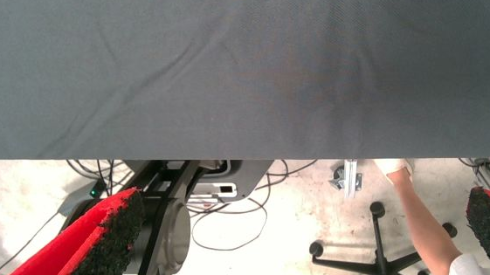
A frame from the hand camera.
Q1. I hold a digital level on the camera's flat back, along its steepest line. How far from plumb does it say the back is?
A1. 54 degrees

